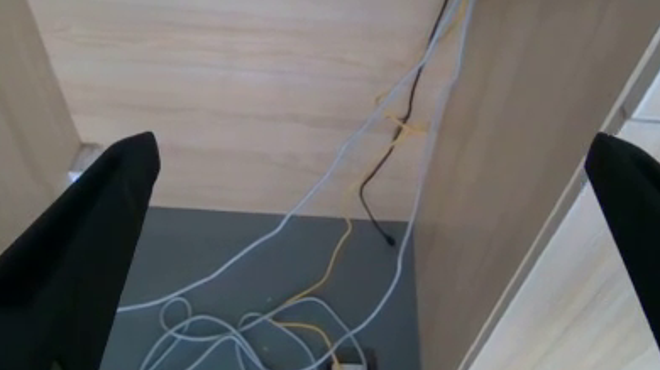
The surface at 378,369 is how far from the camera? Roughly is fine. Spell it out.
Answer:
one hundred fifteen centimetres
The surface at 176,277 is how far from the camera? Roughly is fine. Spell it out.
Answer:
one hundred twenty-five centimetres
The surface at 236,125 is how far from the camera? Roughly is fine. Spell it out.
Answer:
one hundred sixteen centimetres
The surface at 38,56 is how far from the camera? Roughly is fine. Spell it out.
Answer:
one hundred one centimetres
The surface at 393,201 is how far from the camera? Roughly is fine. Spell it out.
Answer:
one hundred thirty centimetres
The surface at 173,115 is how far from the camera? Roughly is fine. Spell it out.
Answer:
one hundred fifteen centimetres
